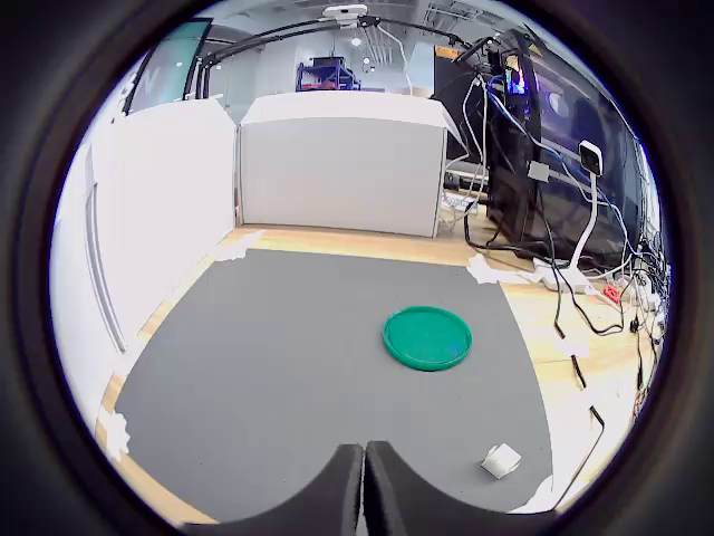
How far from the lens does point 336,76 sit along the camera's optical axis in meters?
3.487

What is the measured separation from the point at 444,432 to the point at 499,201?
0.486m

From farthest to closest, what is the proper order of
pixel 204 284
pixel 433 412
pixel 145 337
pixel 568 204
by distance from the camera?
pixel 568 204
pixel 204 284
pixel 145 337
pixel 433 412

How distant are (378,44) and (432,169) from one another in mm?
5010

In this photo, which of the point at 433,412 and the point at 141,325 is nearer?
the point at 433,412

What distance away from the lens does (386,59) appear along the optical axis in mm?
3893

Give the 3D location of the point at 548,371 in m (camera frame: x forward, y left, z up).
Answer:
(0.238, -0.186, -0.093)

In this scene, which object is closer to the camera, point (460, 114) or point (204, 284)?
point (204, 284)

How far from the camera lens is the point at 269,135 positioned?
1.445 ft

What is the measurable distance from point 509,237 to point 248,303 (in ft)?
1.434

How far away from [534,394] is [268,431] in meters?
0.223

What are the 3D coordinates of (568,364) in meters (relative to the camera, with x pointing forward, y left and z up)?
(0.241, -0.222, -0.094)

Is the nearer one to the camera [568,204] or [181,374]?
[181,374]

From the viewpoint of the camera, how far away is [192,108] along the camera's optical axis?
301 mm

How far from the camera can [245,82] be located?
3.345 meters

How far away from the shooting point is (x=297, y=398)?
0.221m

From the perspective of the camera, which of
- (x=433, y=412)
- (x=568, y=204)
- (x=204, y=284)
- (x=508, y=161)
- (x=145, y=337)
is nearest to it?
(x=433, y=412)

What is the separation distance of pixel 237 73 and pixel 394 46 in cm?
263.2

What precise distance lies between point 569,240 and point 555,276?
16.3 cm

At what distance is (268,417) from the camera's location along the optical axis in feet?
0.661

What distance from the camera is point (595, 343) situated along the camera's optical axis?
0.859 ft

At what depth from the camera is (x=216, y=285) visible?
0.354 metres

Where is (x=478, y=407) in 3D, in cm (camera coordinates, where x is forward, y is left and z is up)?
(21.3, -9.3, -10.3)
